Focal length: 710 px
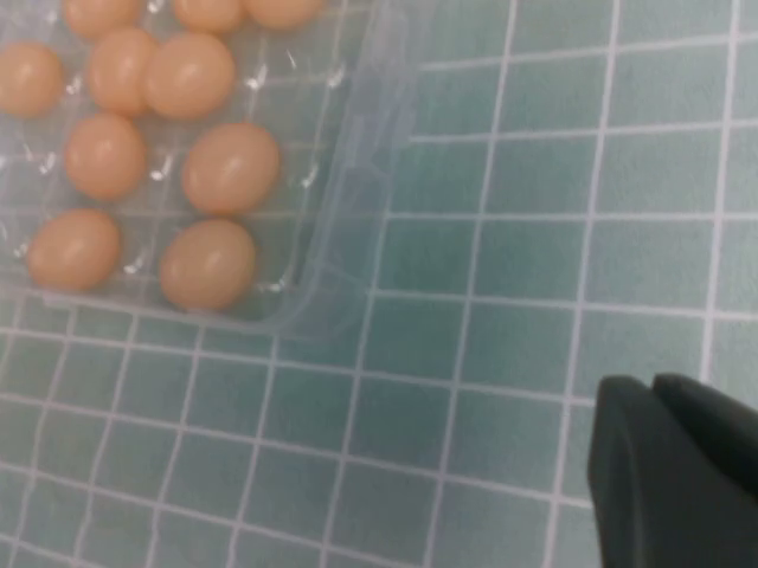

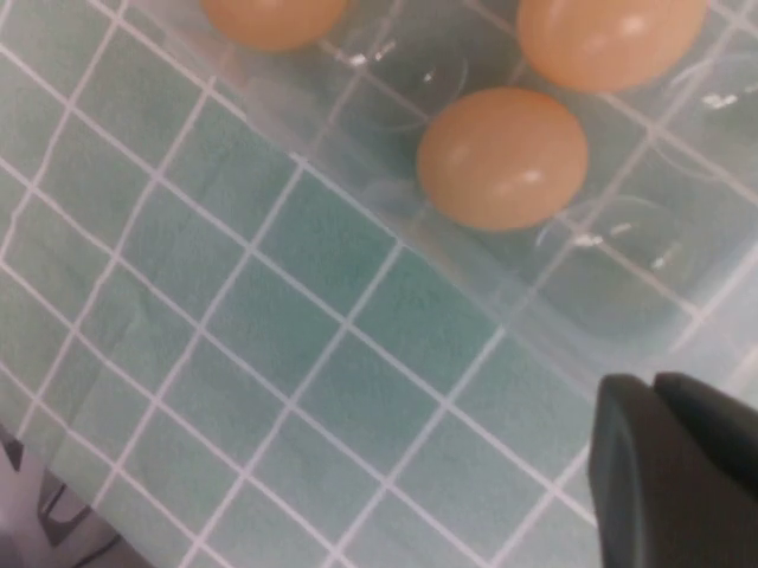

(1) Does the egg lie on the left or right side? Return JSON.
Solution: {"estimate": "right"}
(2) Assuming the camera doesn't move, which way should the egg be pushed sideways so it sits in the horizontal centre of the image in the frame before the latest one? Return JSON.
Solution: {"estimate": "right"}
